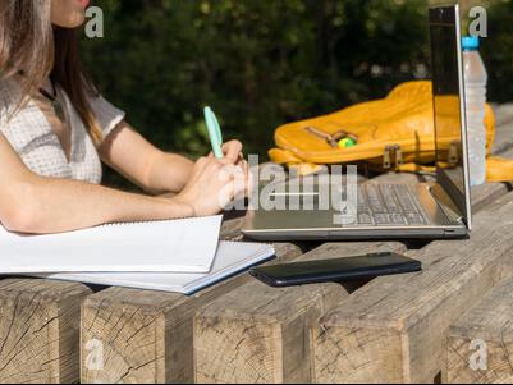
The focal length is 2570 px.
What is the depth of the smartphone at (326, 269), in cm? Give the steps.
Edges: (255, 278), (419, 261)
Actual span across the line of sight ≈ 15.0 cm
Apparent span = sqrt((419 - 255)^2 + (278 - 261)^2) = 165 px
Distance from the camera = focal length * actual span / apparent span = 2570 * 15.0 / 165 = 233.6 cm
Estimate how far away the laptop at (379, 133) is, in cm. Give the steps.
Edges: (431, 7), (430, 238)
Actual span across the line of sight ≈ 23.1 cm
Apparent span = sqrt((431 - 430)^2 + (238 - 7)^2) = 231 px
Distance from the camera = focal length * actual span / apparent span = 2570 * 23.1 / 231 = 257.0 cm
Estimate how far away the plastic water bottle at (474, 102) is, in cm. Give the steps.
Edges: (473, 35), (481, 184)
Actual span across the line of sight ≈ 17.2 cm
Apparent span = sqrt((481 - 473)^2 + (184 - 35)^2) = 149 px
Distance from the camera = focal length * actual span / apparent span = 2570 * 17.2 / 149 = 296.7 cm
